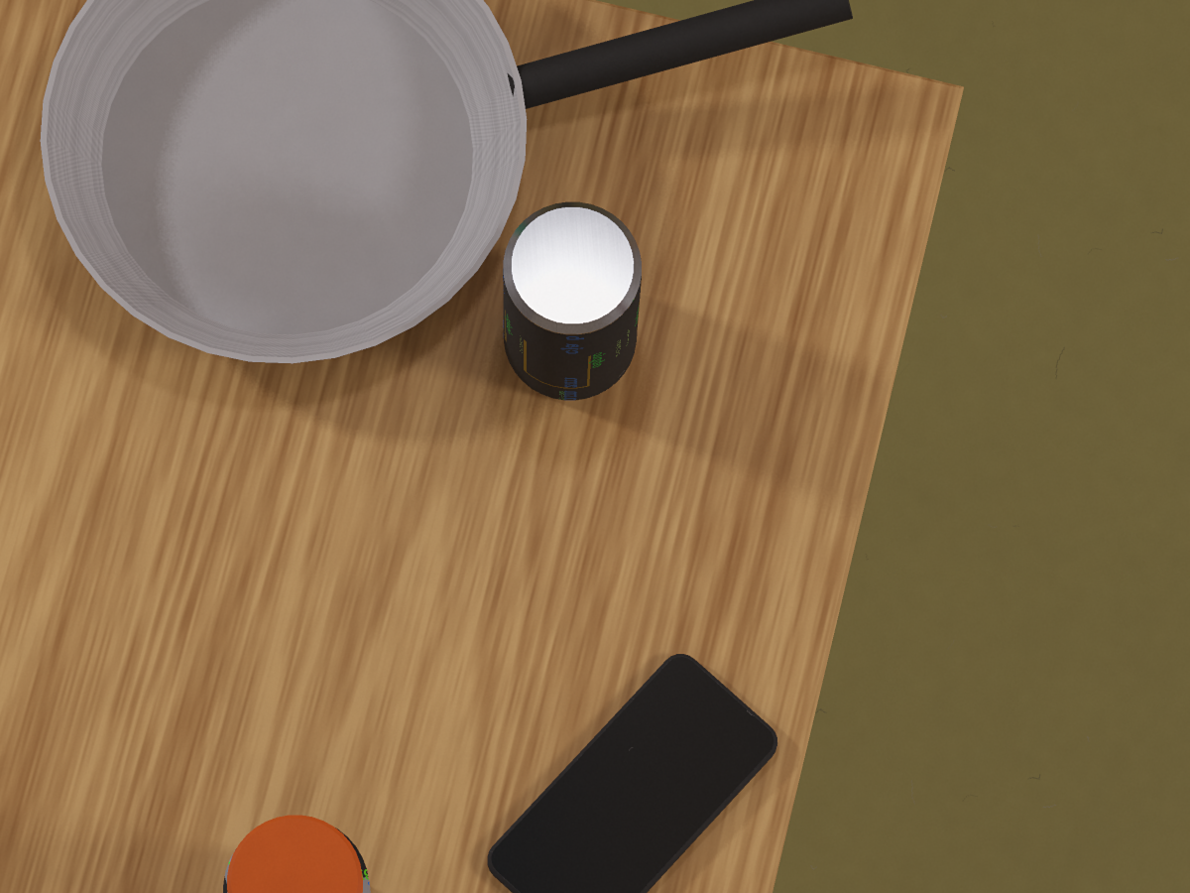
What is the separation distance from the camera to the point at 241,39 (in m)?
2.552

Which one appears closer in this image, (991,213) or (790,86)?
(790,86)

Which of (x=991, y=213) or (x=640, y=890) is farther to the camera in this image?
(x=991, y=213)

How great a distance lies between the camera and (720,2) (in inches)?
140.65

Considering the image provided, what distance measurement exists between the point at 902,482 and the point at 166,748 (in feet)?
3.650

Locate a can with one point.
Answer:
[571, 300]

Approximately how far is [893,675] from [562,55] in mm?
1023

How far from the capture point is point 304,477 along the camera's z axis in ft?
8.187

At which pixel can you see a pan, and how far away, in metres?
(316, 154), 2.536 metres

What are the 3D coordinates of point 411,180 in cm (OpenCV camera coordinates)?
(-9.2, -13.3, 253.3)

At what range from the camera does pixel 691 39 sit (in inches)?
98.24

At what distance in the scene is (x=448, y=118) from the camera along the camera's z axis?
2.542 metres

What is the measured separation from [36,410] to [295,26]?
0.776 ft

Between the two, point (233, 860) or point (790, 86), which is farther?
point (790, 86)

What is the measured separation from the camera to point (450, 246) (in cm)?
252.0

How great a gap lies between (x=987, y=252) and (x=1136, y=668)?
0.312m

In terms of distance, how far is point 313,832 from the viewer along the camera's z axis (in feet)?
7.611

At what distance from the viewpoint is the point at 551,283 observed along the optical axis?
2.396 metres

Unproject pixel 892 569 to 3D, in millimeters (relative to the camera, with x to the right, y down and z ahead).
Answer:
(204, 84, 3464)
